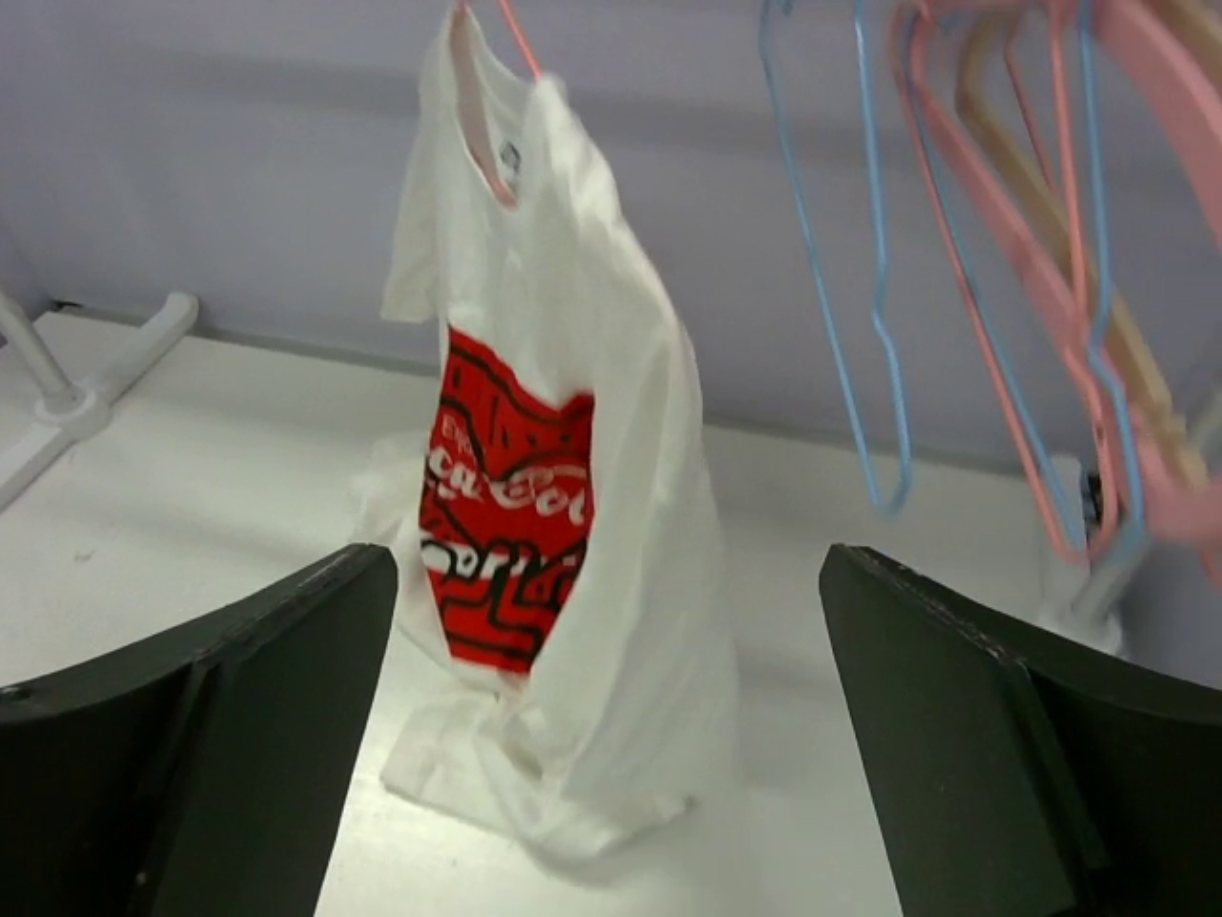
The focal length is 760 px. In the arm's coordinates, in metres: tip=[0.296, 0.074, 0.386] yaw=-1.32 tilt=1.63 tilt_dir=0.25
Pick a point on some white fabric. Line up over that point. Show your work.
White fabric: pixel (579, 304)
Spot straight below the gripper: below the picture
Gap right in the picture ≈ -0.011 m
Gap up in the picture ≈ 0.156 m
Picture right, in the arm's axes = (cos(yaw), sin(yaw)) = (cos(-1.32), sin(-1.32)) = (0.248, -0.969)
Picture up, in the arm's axes = (-sin(yaw), cos(yaw)) = (0.969, 0.248)
Move = gap right * picture right + gap up * picture up = -0.011 * (0.248, -0.969) + 0.156 * (0.969, 0.248) = (0.148, 0.049) m
Goal = tip + move = (0.296, 0.074) + (0.148, 0.049) = (0.444, 0.123) m
Distance to move = sqrt(0.148^2 + 0.049^2) = 0.156 m
Lined up already (within 0.02 m)? 0.156 >= 0.02, so no
